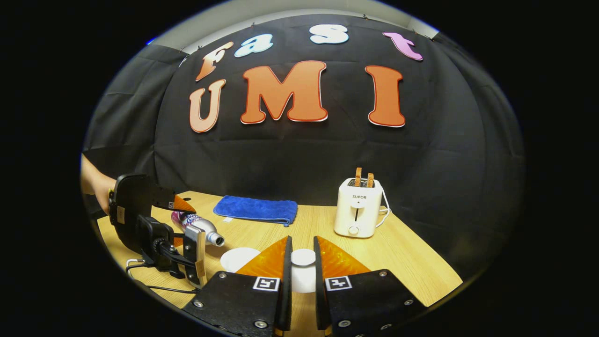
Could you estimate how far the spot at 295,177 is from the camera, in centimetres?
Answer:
61.0 cm
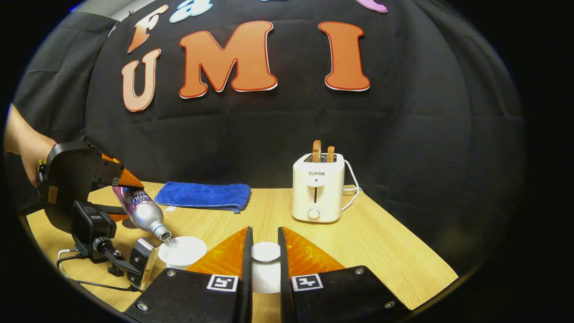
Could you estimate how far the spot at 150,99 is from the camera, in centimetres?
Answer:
52.1 cm
